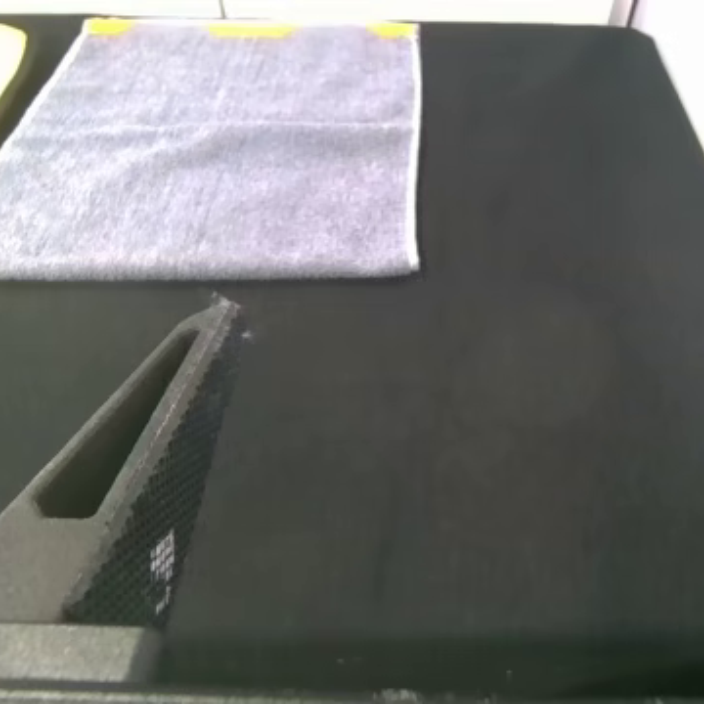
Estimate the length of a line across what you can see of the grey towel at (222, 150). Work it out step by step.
Actual span ≈ 31.7 cm
Opposite edges: (0, 150), (417, 150)
Span in pixels = 417 - 0 = 417 px
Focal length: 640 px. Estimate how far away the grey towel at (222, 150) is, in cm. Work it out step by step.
Depth = focal length * actual span / span in pixels = 640 * 31.7 / 417 = 48.7 cm
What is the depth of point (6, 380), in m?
0.351
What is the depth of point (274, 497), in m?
0.312
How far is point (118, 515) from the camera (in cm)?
7.8
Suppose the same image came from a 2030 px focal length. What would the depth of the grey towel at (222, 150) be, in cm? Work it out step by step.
Depth = focal length * actual span / span in pixels = 2030 * 31.7 / 417 = 154.3 cm
